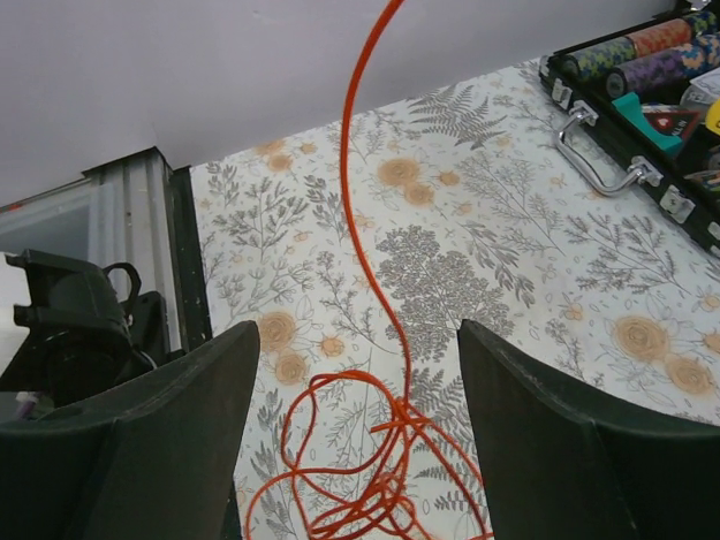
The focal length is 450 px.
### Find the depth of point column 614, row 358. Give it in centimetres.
35 cm

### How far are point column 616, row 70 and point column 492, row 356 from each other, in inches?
19 in

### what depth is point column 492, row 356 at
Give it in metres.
0.12 m

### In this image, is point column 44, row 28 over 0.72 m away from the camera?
No

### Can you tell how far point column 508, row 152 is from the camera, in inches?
19 in

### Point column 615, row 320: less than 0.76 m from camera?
Yes

